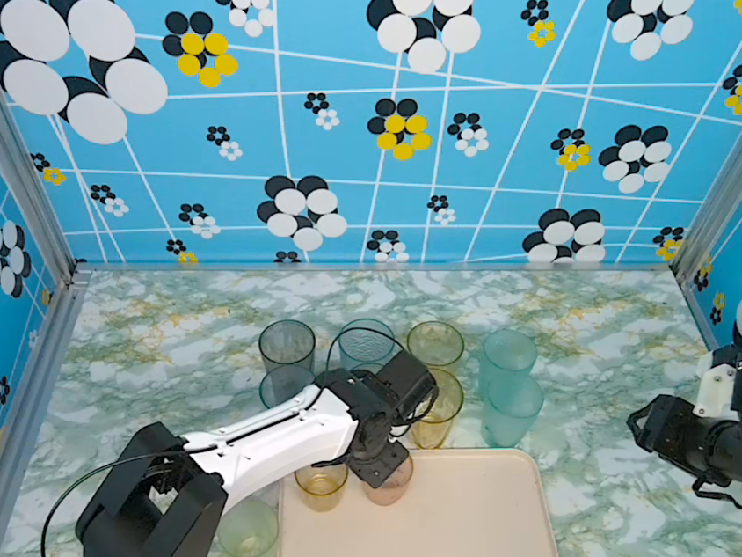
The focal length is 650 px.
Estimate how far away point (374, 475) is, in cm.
80.8
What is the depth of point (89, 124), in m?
1.04
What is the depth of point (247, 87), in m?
0.99
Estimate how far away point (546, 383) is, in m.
1.07
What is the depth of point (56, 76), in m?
0.97
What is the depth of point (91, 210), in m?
1.18
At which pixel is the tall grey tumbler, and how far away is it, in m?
(297, 342), 0.965 m
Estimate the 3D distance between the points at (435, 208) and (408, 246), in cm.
9.7
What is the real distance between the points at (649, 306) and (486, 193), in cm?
35.9
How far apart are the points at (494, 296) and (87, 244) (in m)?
0.77
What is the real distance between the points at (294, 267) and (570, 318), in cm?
52.0
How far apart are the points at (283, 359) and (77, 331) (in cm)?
43.4
